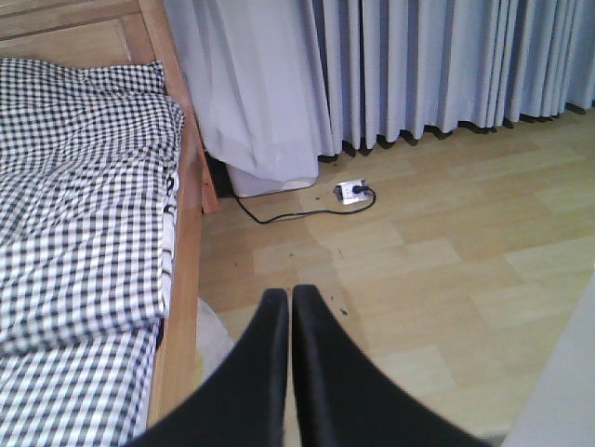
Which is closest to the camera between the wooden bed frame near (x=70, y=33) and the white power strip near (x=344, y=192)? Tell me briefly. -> The closer one is the wooden bed frame.
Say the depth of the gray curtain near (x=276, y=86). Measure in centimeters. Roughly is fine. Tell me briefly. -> It's roughly 162 centimetres from the lens.
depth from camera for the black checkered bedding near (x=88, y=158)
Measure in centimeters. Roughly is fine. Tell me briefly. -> 108 centimetres or so.
